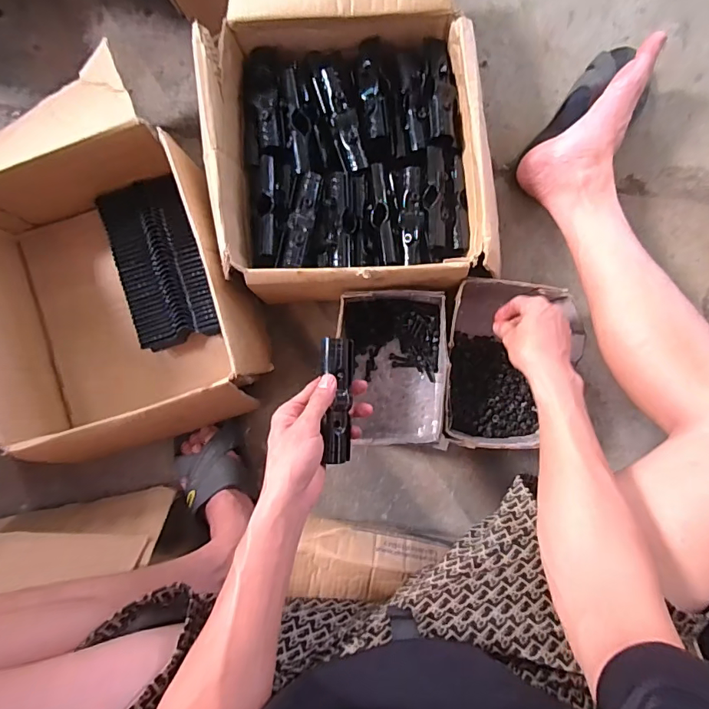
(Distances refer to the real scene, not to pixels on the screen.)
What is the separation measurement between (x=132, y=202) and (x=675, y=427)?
73.0 centimetres

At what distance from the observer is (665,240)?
0.653 metres

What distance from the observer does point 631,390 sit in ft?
1.651

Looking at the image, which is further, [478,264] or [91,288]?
[91,288]

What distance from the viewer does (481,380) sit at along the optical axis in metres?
0.635

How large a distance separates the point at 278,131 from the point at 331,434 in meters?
0.399

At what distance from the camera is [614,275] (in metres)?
0.533

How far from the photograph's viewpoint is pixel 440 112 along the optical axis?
1.943ft

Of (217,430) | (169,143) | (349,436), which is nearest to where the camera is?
(349,436)

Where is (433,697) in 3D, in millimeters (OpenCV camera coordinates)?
(62, 270, 354)

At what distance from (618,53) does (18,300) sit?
0.880 metres

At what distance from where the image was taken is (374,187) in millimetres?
608

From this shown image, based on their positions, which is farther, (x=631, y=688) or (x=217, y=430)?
(x=217, y=430)

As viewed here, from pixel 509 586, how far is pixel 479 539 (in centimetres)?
5.7

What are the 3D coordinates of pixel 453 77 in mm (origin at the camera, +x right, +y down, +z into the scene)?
(130, -356, 605)

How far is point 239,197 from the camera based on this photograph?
627mm

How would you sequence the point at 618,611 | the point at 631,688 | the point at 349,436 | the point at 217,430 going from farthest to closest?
the point at 217,430
the point at 349,436
the point at 618,611
the point at 631,688

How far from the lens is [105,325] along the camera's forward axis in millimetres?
693

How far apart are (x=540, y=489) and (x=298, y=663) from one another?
10.93 inches

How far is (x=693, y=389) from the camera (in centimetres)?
45.1

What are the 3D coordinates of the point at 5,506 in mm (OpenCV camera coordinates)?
(-488, 215, 691)

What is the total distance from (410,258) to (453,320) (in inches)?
3.89

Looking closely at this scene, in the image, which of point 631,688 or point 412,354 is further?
point 412,354
